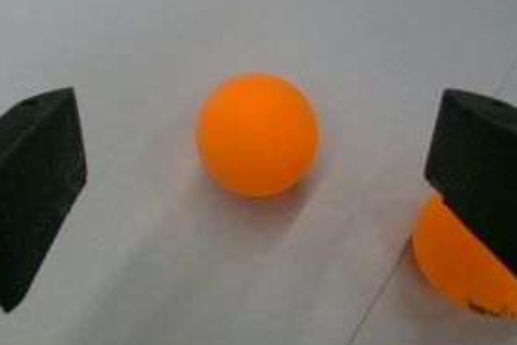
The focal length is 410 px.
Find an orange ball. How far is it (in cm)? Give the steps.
Pixel: (255, 130)
Edge pixels: (195, 135), (317, 135)
Apparent span = 317 - 195 = 122 px
Physical span ≈ 3.7 cm
Distance from the camera = focal length * physical span / apparent span = 410 * 3.7 / 122 = 12.4 cm
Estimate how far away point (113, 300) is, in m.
0.127
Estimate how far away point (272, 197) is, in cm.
14.5
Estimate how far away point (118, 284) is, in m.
0.130
